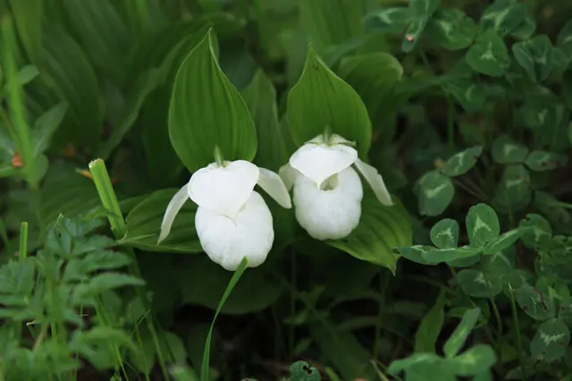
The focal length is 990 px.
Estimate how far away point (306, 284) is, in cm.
78.3
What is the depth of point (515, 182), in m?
0.739
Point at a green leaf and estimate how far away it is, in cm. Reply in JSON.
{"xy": [208, 112], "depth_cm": 67.6}
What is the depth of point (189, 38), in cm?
74.3
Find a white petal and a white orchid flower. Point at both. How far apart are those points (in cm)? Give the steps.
White petal: at (237, 233), depth ≈ 62.7 cm
White orchid flower: at (231, 211), depth ≈ 61.8 cm
Offset across the image ≈ 1.5 cm
Depth offset = 62.7 − 61.8 = 0.9 cm
Straight-line distance = √(offset across the image² + depth offset²) = √(1.5² + 0.9²) = 1.7 cm
